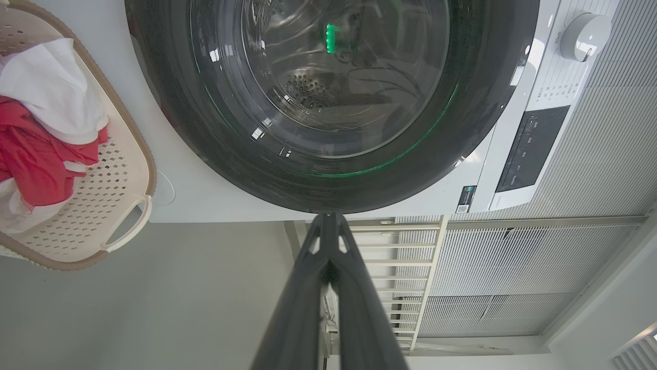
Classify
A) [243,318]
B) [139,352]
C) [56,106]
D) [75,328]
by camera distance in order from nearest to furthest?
[56,106]
[75,328]
[139,352]
[243,318]

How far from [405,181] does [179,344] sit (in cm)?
81.3

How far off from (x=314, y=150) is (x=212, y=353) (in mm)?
922

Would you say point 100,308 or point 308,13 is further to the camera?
point 100,308

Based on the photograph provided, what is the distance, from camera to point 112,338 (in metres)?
0.50

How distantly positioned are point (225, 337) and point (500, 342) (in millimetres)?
2977

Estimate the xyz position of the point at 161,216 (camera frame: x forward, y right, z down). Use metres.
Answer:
(0.529, -0.366, 0.042)

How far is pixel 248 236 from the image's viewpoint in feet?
3.90

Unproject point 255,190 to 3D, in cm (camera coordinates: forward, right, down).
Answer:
(43.5, -13.0, -1.1)

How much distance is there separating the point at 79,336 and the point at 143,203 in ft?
0.92

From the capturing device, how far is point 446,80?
1.152 ft

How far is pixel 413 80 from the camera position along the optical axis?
0.39m

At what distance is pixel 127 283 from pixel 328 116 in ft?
1.90

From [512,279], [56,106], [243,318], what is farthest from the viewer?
[512,279]

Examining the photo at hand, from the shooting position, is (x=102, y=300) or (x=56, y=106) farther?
(x=102, y=300)

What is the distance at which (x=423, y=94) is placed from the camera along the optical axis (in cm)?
38.3

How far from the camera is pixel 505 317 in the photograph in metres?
2.50

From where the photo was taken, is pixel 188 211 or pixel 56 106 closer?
pixel 56 106

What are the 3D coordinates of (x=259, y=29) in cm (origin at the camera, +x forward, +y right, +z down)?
(35.6, -10.3, -24.7)

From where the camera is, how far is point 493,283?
224.9 cm

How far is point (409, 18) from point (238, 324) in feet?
4.15

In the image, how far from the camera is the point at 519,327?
8.409 feet

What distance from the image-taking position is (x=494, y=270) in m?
2.15
